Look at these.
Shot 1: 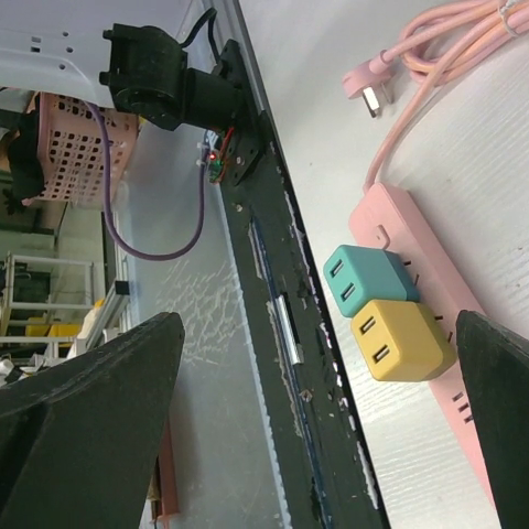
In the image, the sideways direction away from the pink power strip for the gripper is left.
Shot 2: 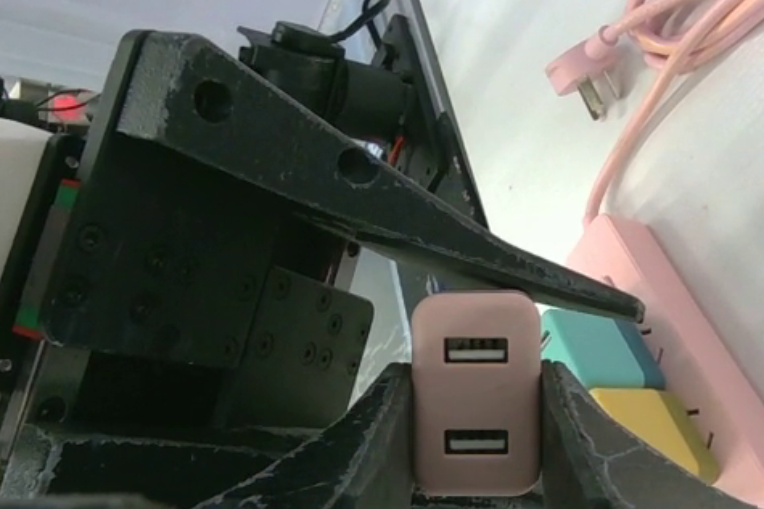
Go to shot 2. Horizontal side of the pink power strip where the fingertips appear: left
